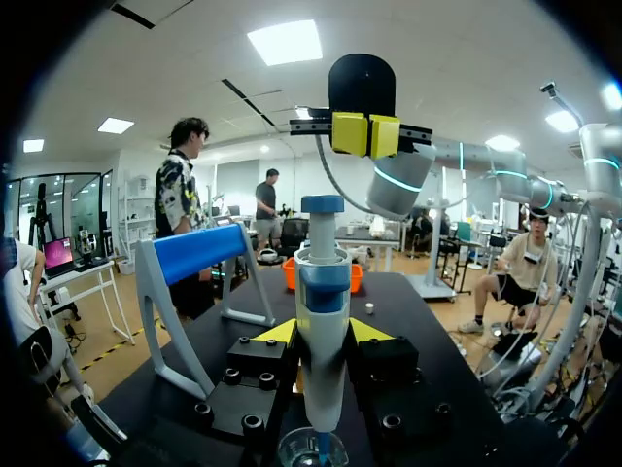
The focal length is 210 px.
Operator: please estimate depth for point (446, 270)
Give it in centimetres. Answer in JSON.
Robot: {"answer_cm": 320.6}
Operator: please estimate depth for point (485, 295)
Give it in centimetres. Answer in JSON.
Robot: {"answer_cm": 140.4}
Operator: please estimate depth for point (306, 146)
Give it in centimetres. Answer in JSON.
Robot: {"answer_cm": 457.4}
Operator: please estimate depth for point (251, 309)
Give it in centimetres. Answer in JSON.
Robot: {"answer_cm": 58.8}
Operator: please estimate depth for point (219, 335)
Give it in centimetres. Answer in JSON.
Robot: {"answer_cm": 43.7}
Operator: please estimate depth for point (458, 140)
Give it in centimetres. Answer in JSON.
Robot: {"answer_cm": 327.6}
